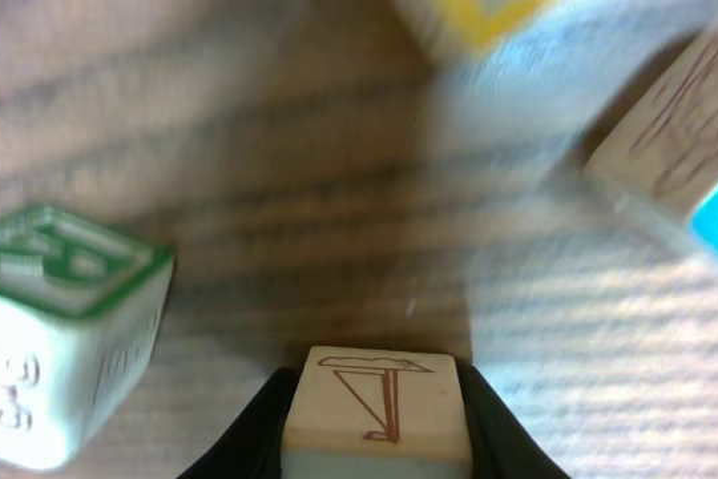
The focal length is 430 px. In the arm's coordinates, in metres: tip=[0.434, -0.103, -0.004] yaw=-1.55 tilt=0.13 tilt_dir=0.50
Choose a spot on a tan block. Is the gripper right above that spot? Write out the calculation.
Tan block: at (376, 419)
Where the gripper would land: (361, 383)
Error right in the image ≈ 0.004 m
Error up in the image ≈ 0.009 m (measured in the arm's xy plane; from this camera angle, the point appears below the landing spot)
Image right, in the arm's axes = (cos(yaw), sin(yaw)) = (cos(-1.55), sin(-1.55)) = (0.021, -1.000)
Image up, in the arm's axes = (-sin(yaw), cos(yaw)) = (1.000, 0.021)
Move = error right · image right + error up · image up = 0.004 · (0.021, -1.000) + 0.009 · (1.000, 0.021) = (0.009, -0.004) m
New position = tip + move = (0.434, -0.103) + (0.009, -0.004) = (0.443, -0.107) m
Length of the move = √(0.009² + (-0.004)²) = 0.010 m
Lined up (within 0.02 m)? 0.010 < 0.02, so yes
